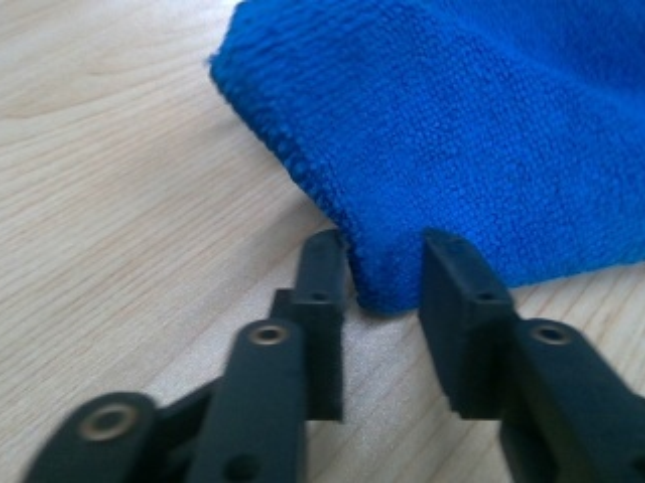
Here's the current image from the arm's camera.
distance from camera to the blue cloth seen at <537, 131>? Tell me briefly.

Roughly 9.9cm.

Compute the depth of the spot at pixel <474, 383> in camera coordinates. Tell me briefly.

It's roughly 7.4cm from the lens.

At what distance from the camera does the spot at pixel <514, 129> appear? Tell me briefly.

Close to 9.9cm.

